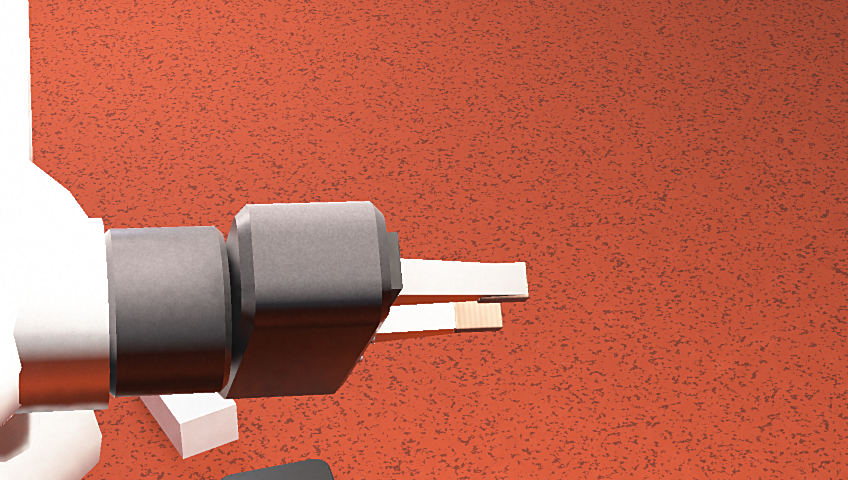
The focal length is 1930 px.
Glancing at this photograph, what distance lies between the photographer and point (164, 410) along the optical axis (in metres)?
1.328

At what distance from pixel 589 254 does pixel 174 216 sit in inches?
13.24

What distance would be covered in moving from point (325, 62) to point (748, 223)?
0.437 m

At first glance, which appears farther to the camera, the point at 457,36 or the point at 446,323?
the point at 457,36

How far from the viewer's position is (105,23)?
5.989 feet

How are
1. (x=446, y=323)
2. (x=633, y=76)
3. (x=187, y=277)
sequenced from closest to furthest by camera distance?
1. (x=187, y=277)
2. (x=446, y=323)
3. (x=633, y=76)

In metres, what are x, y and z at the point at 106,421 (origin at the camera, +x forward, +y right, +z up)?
(1.354, -0.223, -0.127)

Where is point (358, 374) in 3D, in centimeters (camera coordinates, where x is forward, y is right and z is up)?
(139.6, -4.7, -9.7)

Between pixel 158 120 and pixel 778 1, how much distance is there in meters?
0.612

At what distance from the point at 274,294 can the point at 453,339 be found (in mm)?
683

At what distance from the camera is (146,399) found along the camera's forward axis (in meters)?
1.361

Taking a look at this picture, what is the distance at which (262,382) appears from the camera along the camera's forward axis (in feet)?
2.785

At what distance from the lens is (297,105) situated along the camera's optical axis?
1.702 m

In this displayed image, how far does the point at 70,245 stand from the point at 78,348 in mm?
43

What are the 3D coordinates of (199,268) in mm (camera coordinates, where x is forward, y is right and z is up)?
(792, -92, -12)

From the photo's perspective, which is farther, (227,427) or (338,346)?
(227,427)

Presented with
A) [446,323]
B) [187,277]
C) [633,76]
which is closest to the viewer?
[187,277]

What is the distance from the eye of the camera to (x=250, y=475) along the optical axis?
129.6 centimetres

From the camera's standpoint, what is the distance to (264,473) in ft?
4.256

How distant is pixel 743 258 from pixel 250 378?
74.9 cm

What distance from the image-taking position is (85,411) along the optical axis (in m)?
1.139

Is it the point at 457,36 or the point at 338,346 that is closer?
the point at 338,346

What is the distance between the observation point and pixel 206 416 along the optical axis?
1.312 m
